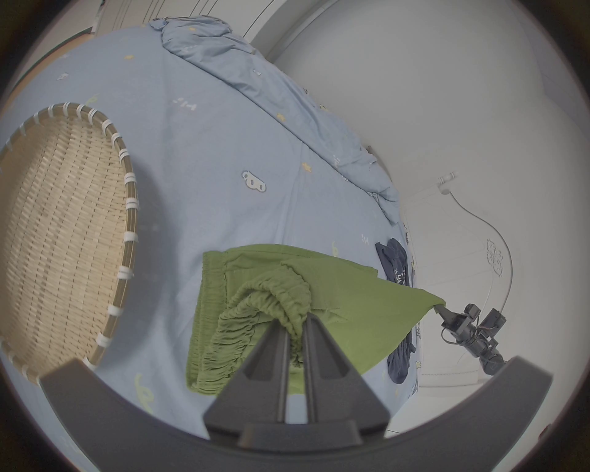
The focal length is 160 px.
3D dist the spot at pixel [226, 286] to the spot at pixel [226, 132]: 292 mm
measured depth of the spot at pixel [226, 286]: 179 mm
sensor-to-spot at pixel [417, 341] distance: 658 mm
the spot at pixel [306, 106] distance from viewpoint: 446 mm
measured distance the spot at pixel [417, 341] to the spot at pixel [329, 208]: 939 mm
depth reading for the spot at pixel [169, 288]: 148 mm
the spot at pixel [169, 288] ↔ the spot at pixel [434, 181] distance: 1648 mm
